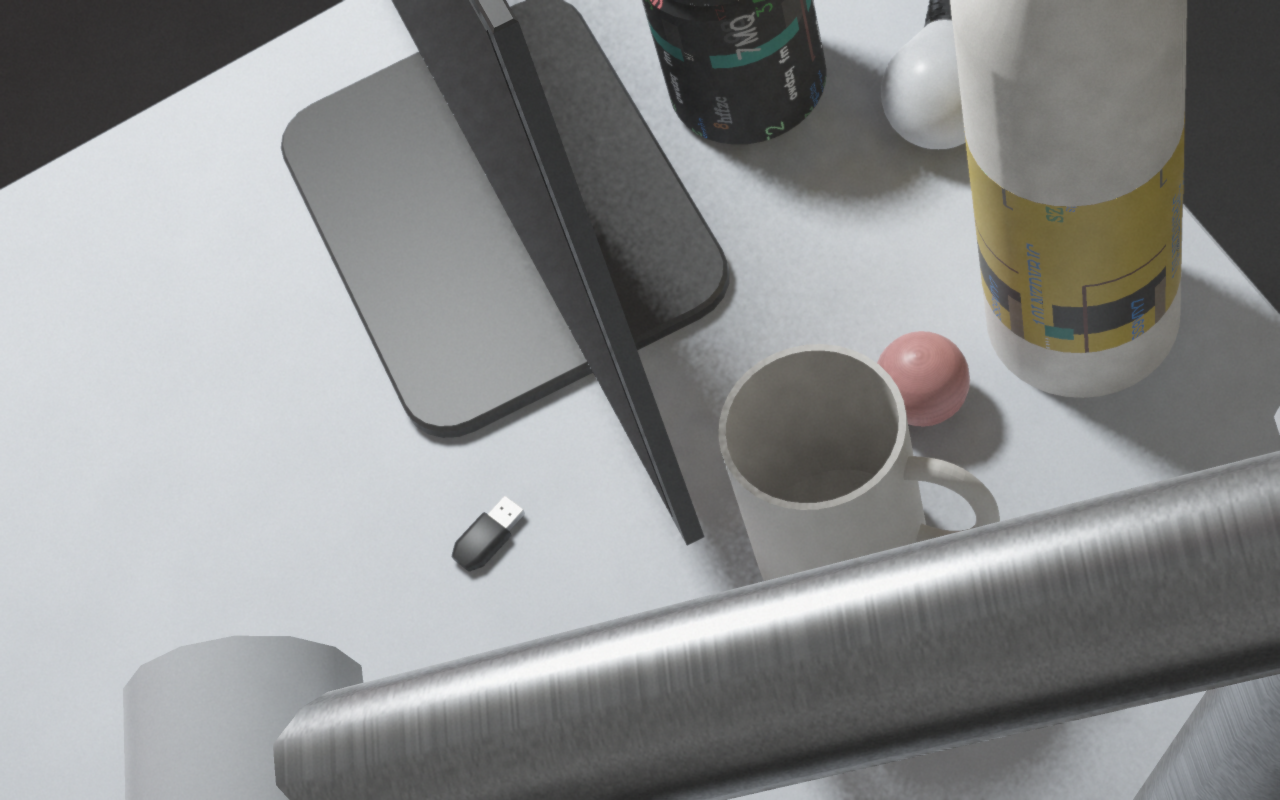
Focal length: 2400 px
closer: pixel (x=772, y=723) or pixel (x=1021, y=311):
Pixel (x=772, y=723)
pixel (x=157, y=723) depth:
581 millimeters
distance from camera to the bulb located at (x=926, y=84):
1119 millimeters
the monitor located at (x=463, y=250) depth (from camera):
1172 millimeters
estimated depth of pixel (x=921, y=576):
530 millimeters
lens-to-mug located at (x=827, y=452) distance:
1067 millimeters
